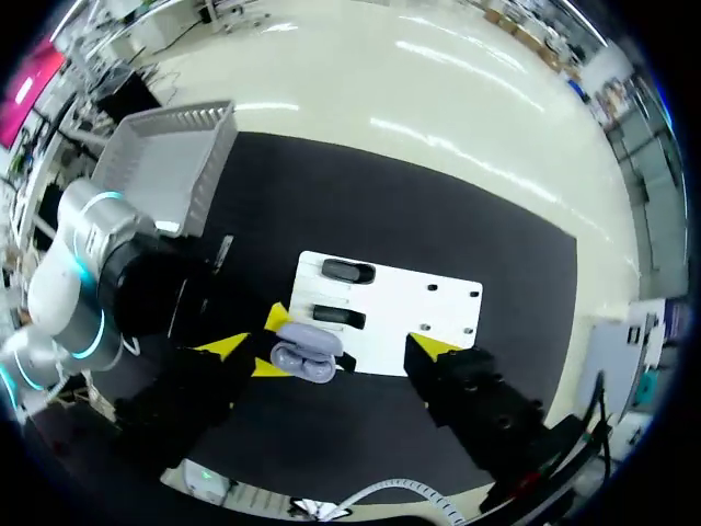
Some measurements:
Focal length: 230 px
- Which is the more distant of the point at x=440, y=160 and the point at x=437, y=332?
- the point at x=440, y=160
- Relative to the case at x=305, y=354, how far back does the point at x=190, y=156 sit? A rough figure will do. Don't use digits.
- twenty centimetres
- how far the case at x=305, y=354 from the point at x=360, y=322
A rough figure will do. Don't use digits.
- thirteen centimetres
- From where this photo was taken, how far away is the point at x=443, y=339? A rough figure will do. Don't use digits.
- thirty-one centimetres
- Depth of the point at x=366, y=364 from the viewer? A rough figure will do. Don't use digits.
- thirty centimetres
